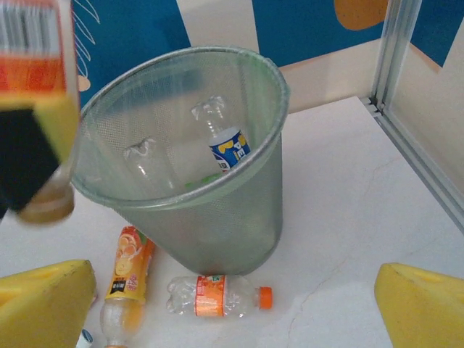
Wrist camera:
### I'm trying to figure out which is closer to the gripper's fingertips, the blue-labelled bottle at column 230, row 148 or the orange juice bottle at column 127, row 278. Which is it?
the blue-labelled bottle

### Is the orange juice bottle at column 127, row 278 sitting left or right of the bin at column 211, row 210 in the photo?
left

### Is the orange juice bottle at column 127, row 278 at a larger or smaller distance from the camera than the bin at column 211, row 210? Say farther or closer.
farther

### The orange juice bottle at column 127, row 278 doesn't move. Which direction in the frame, up or down, does the bin at column 211, row 210 have to travel to reach it?
down

